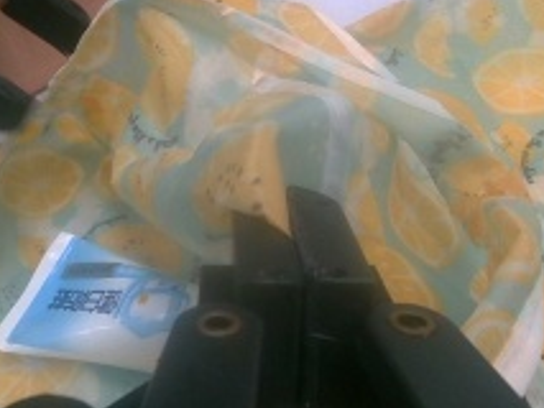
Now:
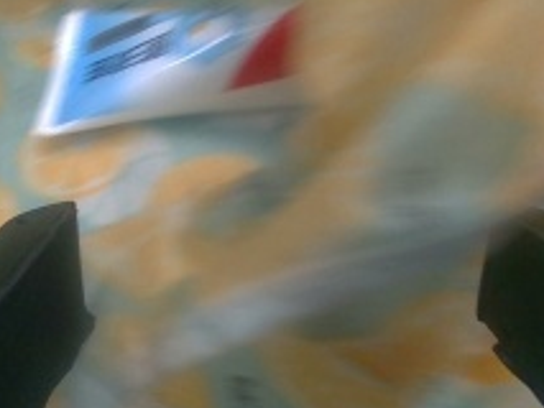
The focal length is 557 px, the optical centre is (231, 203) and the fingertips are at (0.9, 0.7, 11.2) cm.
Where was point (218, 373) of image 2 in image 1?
out of view
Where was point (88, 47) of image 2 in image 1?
[65, 271]
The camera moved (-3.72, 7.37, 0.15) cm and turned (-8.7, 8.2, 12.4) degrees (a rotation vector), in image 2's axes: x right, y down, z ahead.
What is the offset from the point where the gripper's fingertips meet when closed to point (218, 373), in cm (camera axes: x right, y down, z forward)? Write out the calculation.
Match in image 1: out of view, so can't triangulate
Depth ≈ 15.9 cm
Right of the camera = (x − centre x) × depth / focal length = (218 − 231) × 15.9 / 557 = -0.4 cm
Down from the camera = (y − centre y) × depth / focal length = (373 − 203) × 15.9 / 557 = 4.9 cm
Offset = (right, down, depth) − fingertips = (-0.4, 4.9, 15.9) − (0.9, 0.7, 11.2) = (-1.3, 4.2, 4.7) cm
If I closed now, would that point be between the fingertips? no
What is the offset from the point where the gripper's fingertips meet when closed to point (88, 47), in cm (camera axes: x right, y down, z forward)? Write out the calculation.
Match in image 1: (65, 271)
Lens distortion: small
Without the rotation = (65, 271) rotated by (8.7, -8.2, -12.4) degrees = (-13, 232)
Disparity in y = 232 − 47 = 185 px
Pixels from centre = 232 − 203 = 29 px
Depth = (focal length × move down − pixels from centre × move ahead) / disparity = (557 × 7.37 − 29 × 0.15) / 185 = (4105.09 − 4.35) / 185 = 4100.74 / 185 = 22.2 cm
Right of the camera = (x − centre x) × depth / focal length = (88 − 231) × 22.2 / 557 = -5.7 cm
Down from the camera = (y − centre y) × depth / focal length = (47 − 203) × 22.2 / 557 = -6.2 cm
Offset = (right, down, depth) − fingertips = (-5.7, -6.2, 22.2) − (0.9, 0.7, 11.2) = (-6.6, -6.9, 11.0) cm
If I closed now, would that point be between the fingertips? no
